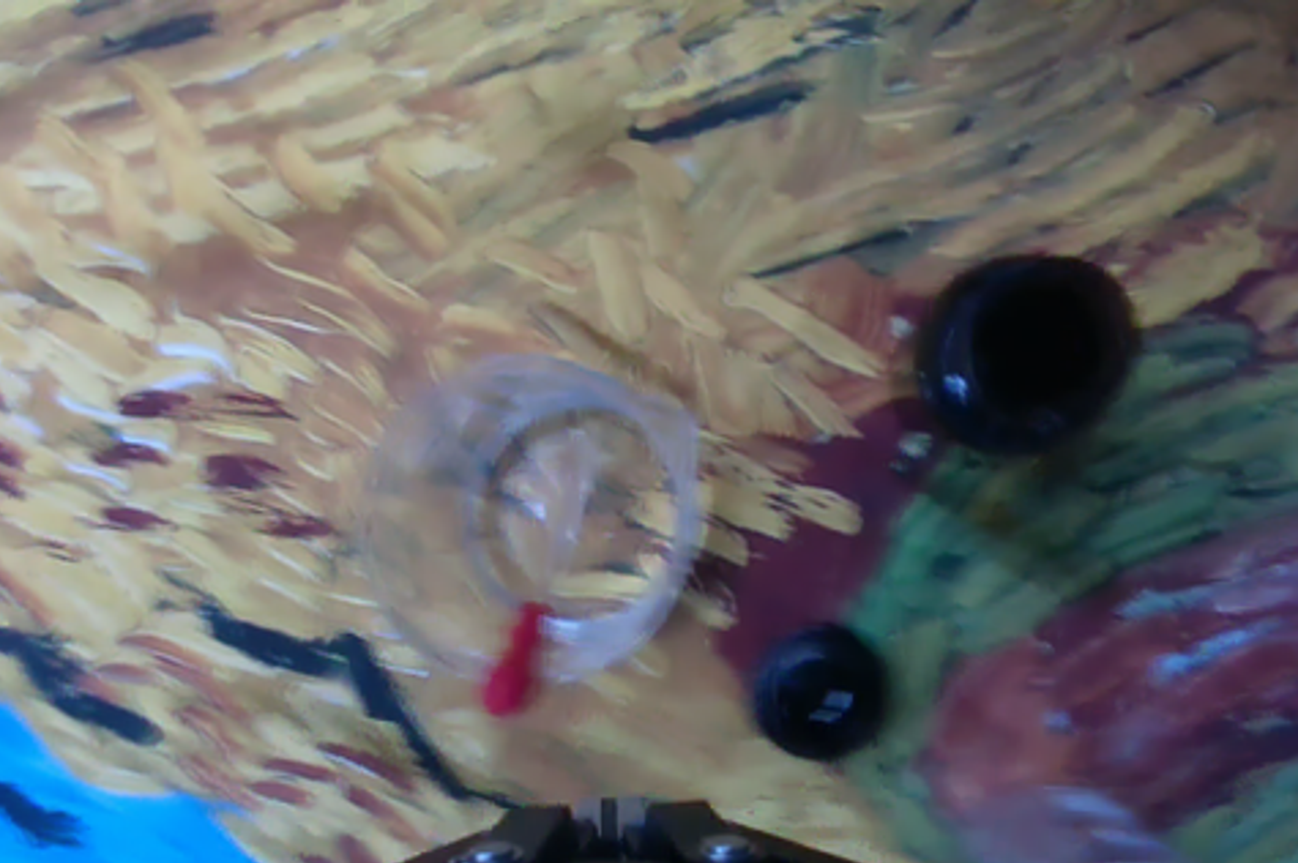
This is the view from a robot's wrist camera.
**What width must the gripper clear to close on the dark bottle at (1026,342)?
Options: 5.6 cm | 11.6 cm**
5.6 cm

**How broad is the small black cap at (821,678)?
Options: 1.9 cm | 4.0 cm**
4.0 cm

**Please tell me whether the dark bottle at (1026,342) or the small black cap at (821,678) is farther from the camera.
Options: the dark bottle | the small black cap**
the small black cap

